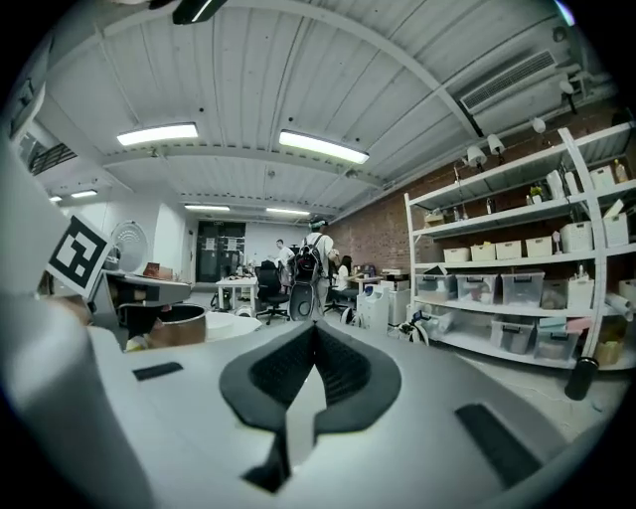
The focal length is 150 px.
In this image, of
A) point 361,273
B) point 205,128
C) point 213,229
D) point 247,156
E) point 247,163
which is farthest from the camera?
point 213,229

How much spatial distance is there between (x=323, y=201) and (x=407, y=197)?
2697mm

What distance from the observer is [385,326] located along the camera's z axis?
6.470ft

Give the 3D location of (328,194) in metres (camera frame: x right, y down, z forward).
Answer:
(0.278, -1.429, 3.816)

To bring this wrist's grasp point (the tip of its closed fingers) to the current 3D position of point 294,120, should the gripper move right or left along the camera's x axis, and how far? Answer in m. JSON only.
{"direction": "left", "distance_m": 0.299}

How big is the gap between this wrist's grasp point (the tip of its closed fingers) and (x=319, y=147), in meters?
2.062

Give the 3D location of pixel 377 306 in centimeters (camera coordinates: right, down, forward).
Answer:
(83.6, 82.5, 195.3)

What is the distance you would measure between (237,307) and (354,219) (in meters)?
3.782

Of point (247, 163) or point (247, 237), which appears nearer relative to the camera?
point (247, 163)

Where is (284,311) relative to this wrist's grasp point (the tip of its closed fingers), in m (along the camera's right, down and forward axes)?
(-0.660, 1.220, 2.726)

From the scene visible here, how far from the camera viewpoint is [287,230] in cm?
523.6

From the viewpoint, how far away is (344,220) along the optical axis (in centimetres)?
451.8

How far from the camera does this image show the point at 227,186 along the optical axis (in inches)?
122.97

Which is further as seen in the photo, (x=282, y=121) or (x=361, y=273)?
(x=361, y=273)

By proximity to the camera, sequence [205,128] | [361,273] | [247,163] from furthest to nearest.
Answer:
[361,273], [247,163], [205,128]

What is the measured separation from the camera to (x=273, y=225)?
5.090 metres

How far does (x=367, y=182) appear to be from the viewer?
2.798 meters

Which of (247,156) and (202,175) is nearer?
(247,156)

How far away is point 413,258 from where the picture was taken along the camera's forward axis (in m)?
1.749

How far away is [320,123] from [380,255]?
2.719 metres

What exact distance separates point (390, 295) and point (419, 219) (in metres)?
1.391

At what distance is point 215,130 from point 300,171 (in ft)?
5.572

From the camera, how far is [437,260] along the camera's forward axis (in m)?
1.529

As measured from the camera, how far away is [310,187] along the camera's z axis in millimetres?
3476

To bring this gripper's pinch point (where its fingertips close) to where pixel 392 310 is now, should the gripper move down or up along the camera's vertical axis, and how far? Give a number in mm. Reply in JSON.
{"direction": "down", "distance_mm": 930}

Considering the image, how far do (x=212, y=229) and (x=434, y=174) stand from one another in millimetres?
6219

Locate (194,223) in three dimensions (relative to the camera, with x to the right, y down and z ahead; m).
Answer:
(-4.337, -0.883, 4.338)
